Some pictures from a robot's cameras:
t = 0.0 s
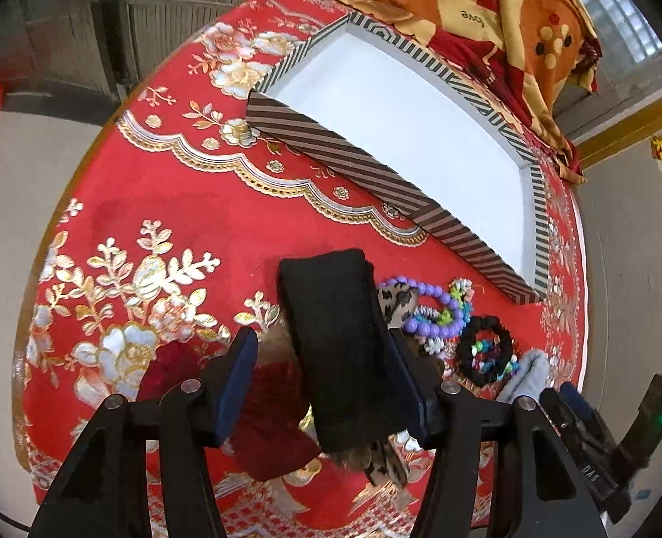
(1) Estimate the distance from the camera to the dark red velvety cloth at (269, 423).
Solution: 12.9 cm.
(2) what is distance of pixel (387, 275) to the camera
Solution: 19.7 cm.
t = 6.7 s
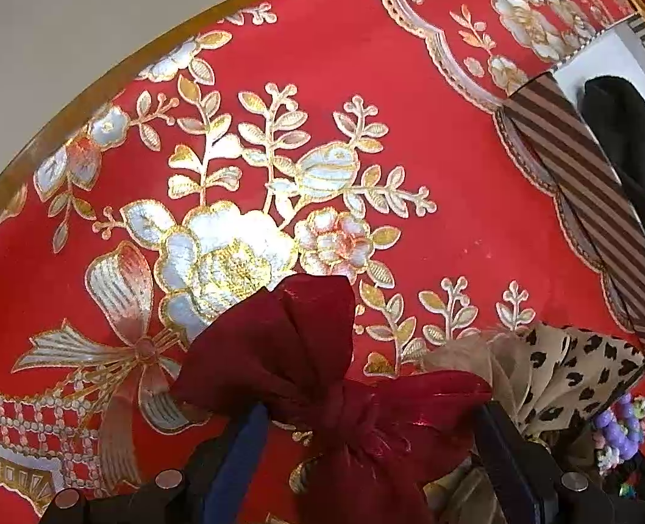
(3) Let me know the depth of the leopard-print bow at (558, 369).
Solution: 12.1 cm.
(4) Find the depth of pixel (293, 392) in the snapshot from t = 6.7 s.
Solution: 10.9 cm.
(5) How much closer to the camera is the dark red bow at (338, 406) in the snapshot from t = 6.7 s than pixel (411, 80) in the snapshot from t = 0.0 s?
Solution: 15.7 cm.
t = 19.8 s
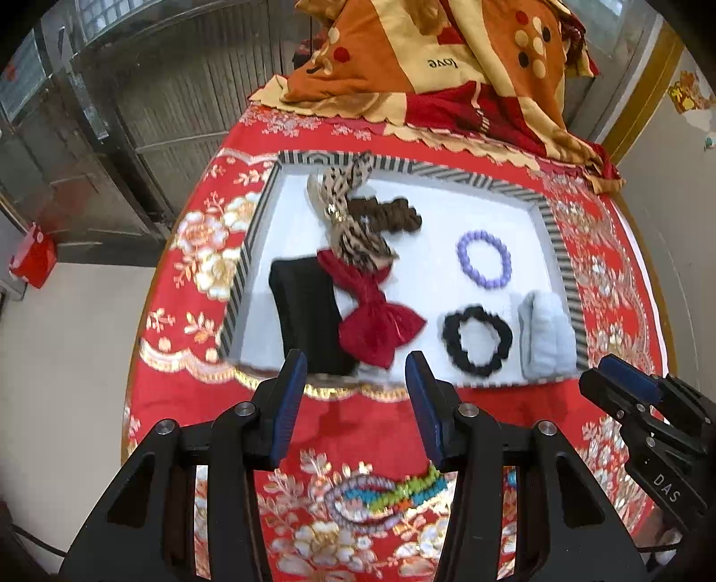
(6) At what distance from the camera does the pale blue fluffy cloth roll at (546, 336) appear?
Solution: 20.0 cm.
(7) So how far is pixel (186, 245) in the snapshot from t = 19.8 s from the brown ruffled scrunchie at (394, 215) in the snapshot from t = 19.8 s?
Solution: 21.3 cm.
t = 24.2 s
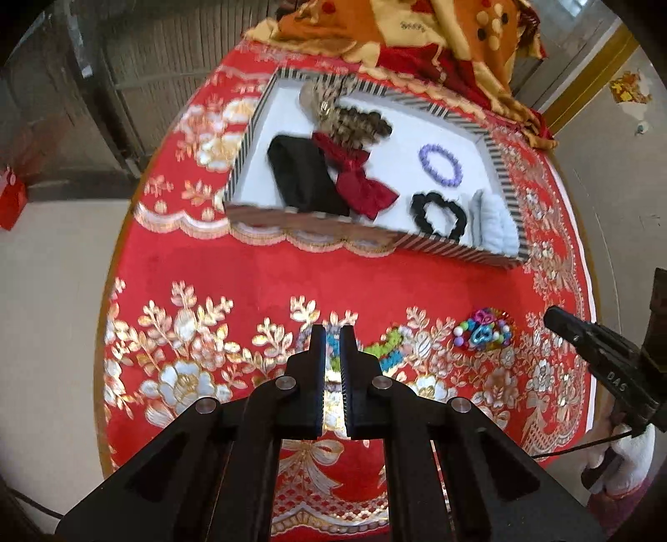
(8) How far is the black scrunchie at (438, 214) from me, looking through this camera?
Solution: 26.4 cm.
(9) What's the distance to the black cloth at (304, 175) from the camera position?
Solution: 19.1 cm.
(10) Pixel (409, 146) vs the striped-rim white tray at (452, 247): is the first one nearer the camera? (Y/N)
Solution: N.
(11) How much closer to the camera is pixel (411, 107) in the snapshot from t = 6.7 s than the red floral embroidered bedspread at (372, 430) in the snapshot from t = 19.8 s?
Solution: 4.9 cm.
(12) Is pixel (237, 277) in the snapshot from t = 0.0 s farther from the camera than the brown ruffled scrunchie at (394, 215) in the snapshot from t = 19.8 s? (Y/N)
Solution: N.
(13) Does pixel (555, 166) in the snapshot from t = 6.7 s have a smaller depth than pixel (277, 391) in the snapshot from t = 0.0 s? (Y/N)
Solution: N.
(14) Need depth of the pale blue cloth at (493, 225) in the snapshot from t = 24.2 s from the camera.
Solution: 23.9 cm.
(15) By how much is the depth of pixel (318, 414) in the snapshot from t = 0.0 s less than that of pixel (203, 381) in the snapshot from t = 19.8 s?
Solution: 8.9 cm.
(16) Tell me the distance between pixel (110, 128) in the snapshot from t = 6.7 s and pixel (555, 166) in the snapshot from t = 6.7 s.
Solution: 19.3 cm.
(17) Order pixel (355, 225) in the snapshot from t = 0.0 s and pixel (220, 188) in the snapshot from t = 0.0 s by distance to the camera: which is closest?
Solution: Pixel (220, 188) in the snapshot from t = 0.0 s.
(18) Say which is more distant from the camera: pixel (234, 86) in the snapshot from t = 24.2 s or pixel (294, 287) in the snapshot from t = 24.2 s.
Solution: Pixel (234, 86) in the snapshot from t = 24.2 s.
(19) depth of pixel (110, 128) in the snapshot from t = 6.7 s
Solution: 11.4 cm.
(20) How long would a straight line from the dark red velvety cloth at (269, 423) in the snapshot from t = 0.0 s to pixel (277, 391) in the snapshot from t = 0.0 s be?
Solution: 2.0 cm.
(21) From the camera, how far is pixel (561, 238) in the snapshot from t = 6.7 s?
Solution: 16.0 cm.
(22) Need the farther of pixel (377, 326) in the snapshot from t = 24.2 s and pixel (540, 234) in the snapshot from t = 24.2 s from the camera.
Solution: Pixel (540, 234) in the snapshot from t = 24.2 s.
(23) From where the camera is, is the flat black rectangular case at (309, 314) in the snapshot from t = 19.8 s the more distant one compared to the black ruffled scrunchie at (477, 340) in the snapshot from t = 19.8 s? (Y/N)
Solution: N.
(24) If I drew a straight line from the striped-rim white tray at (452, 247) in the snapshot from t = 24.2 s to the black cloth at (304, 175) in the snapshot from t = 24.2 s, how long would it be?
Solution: 14.9 cm.
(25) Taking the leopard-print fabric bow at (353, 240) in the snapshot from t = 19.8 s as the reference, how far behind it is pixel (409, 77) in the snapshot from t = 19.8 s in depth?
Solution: 12.9 cm.
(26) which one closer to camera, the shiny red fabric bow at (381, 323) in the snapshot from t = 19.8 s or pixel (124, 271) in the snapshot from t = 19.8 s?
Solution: The shiny red fabric bow at (381, 323) in the snapshot from t = 19.8 s.
